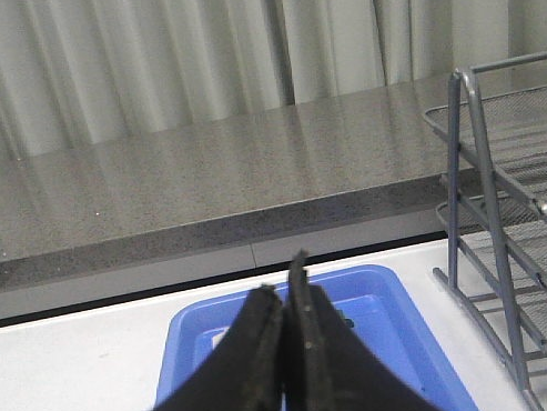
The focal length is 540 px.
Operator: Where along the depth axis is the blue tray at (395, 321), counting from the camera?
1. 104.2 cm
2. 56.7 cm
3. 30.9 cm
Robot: 2
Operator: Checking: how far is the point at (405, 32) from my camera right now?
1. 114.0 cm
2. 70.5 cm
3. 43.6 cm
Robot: 1
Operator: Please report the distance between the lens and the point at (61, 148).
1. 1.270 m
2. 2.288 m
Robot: 1
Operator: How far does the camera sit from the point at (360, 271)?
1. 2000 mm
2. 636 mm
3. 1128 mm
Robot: 2
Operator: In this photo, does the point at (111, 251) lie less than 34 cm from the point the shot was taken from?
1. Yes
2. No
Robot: 2
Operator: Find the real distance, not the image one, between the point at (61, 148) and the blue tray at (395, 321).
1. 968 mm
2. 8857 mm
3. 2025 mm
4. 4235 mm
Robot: 1
